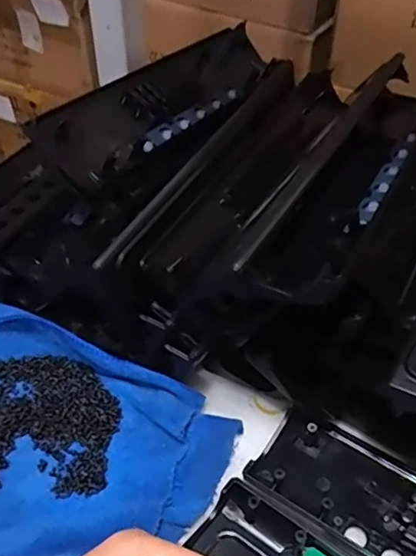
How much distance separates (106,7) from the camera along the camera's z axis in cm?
55.9

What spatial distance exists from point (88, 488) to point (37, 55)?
1.496m

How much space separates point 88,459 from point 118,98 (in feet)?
0.842

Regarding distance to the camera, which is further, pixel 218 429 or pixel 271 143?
pixel 271 143

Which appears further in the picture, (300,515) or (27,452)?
(27,452)

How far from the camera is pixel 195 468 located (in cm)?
33.1

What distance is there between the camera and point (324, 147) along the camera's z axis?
332 mm

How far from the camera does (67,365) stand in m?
0.387

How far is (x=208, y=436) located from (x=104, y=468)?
0.066 meters

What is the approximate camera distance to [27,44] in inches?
61.16

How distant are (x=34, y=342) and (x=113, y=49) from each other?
0.339 metres

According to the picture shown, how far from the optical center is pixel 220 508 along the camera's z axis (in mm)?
311

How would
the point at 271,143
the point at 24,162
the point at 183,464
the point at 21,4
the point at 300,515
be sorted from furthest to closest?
the point at 21,4
the point at 24,162
the point at 271,143
the point at 183,464
the point at 300,515

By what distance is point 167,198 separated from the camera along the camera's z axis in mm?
351

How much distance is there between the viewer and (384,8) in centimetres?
89.1

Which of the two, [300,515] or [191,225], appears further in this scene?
[191,225]

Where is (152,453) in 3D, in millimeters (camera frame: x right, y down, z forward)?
(-34, 108, 337)

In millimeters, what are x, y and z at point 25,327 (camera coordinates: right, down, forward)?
(-128, 35, 390)

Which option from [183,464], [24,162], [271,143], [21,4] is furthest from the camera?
[21,4]

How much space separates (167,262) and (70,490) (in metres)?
0.147

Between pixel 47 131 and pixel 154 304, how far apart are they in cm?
13.2

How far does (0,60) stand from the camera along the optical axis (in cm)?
168.9

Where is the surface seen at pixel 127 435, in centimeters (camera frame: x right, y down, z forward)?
(-5.1, 10.0, 34.8)
